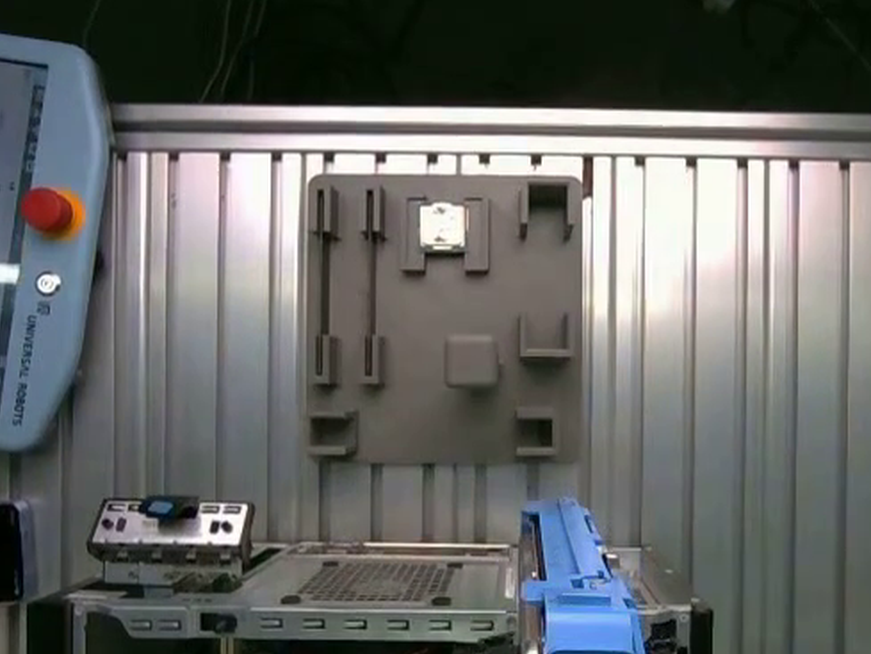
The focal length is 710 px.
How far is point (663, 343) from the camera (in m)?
0.54
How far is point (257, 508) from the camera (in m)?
0.54
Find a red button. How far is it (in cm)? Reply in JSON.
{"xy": [47, 211], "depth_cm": 48.0}
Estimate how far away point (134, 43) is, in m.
1.37
